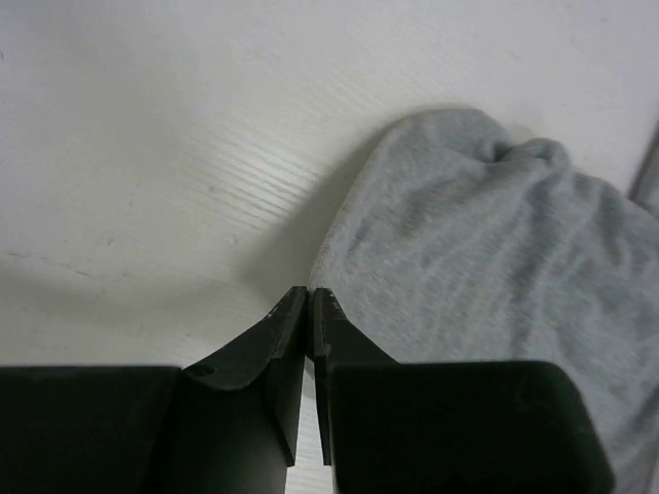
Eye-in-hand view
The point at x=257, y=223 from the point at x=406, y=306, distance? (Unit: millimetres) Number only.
94
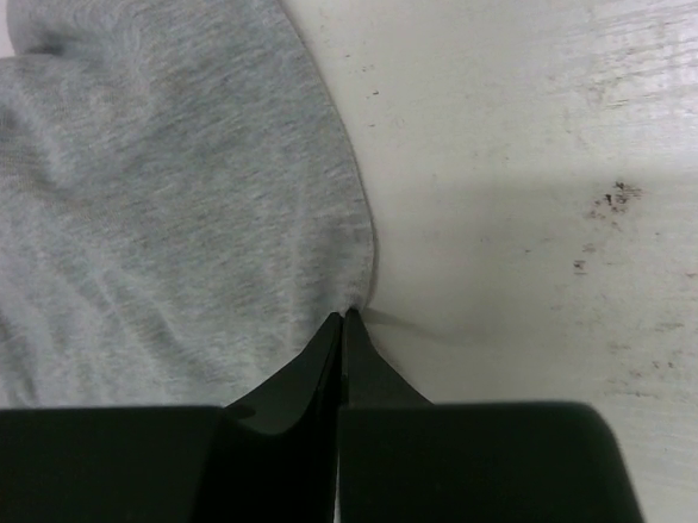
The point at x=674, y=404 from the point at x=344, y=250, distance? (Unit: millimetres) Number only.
98
